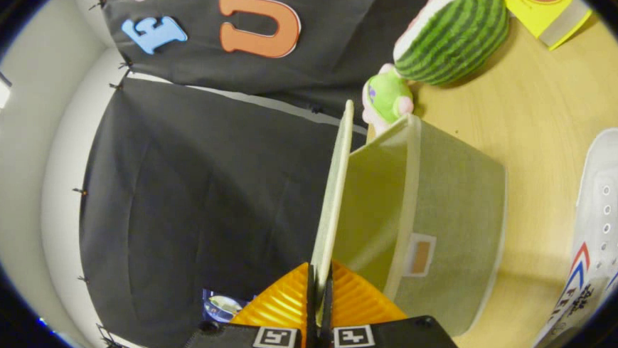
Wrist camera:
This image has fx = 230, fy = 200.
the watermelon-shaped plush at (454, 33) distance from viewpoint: 0.224 m.
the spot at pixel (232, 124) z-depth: 1.041 m.
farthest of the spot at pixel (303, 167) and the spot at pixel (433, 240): The spot at pixel (303, 167).
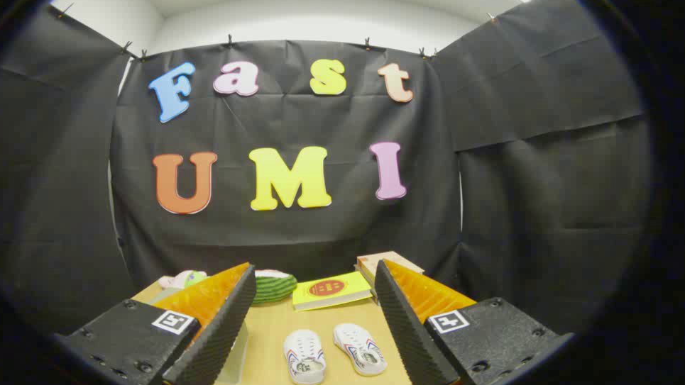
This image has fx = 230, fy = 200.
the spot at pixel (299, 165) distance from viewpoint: 1.031 m.
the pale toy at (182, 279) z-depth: 0.607 m.
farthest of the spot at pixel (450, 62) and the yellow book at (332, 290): The spot at pixel (450, 62).
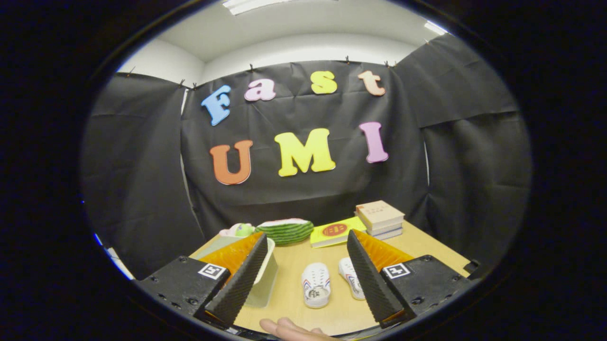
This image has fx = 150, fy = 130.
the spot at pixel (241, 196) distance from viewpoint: 0.957 m.
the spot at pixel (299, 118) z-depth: 1.001 m.
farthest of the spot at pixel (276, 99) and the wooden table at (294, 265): The spot at pixel (276, 99).
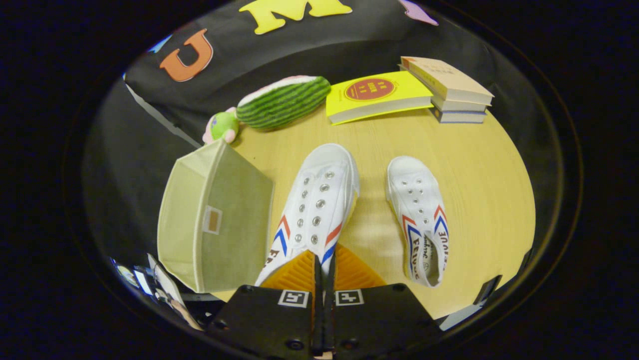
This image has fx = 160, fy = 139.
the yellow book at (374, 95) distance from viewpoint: 0.332 m.
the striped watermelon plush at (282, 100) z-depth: 0.356 m.
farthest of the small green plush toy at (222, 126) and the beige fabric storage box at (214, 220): The small green plush toy.
